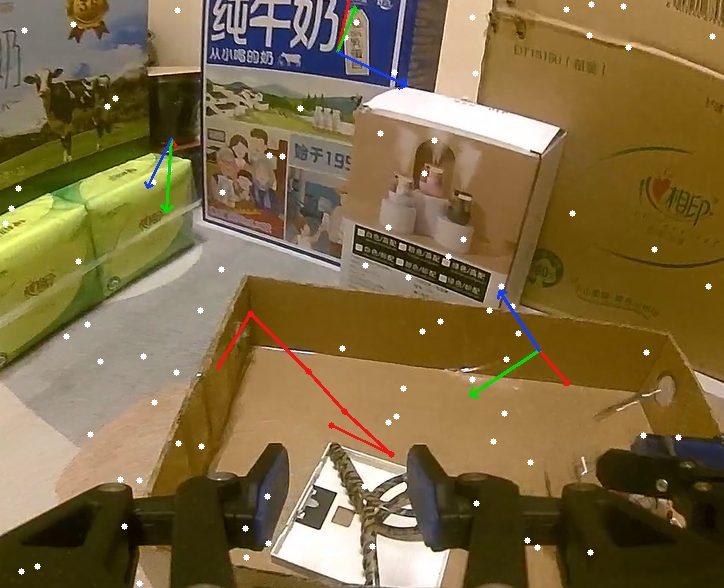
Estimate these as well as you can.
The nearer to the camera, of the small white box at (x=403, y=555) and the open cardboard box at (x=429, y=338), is the small white box.
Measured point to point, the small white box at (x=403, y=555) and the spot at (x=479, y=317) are 18 cm apart.
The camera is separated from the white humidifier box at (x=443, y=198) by 33 cm.
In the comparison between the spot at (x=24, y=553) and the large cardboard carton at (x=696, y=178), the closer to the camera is the spot at (x=24, y=553).
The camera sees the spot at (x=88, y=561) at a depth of 6 cm.
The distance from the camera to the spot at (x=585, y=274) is 44 cm.
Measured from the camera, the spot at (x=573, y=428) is 34 cm away.
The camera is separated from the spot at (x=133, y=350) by 36 cm.
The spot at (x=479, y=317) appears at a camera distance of 35 cm.
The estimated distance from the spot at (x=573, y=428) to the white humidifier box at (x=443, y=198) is 20 cm.
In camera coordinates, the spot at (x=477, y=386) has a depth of 37 cm.
